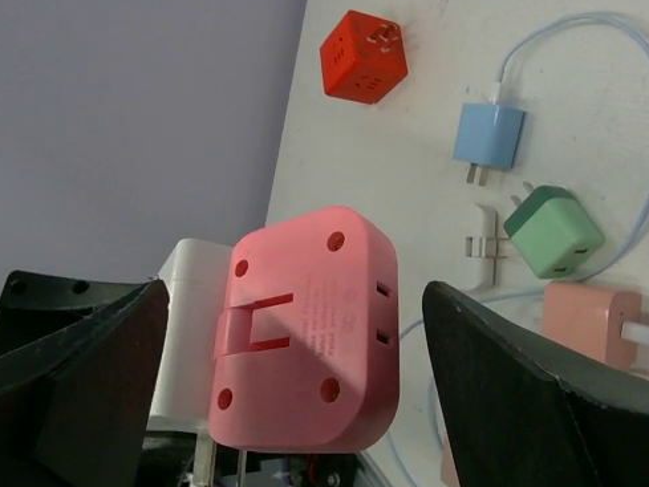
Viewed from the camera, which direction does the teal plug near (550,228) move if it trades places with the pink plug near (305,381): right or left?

left

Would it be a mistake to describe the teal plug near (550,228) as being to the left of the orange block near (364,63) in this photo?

yes

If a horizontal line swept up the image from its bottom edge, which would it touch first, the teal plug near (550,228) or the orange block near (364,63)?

the teal plug

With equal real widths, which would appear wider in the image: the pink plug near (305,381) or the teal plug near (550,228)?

the pink plug

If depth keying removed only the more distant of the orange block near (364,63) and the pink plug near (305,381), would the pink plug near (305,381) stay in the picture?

yes

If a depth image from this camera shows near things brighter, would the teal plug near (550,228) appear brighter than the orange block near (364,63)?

yes

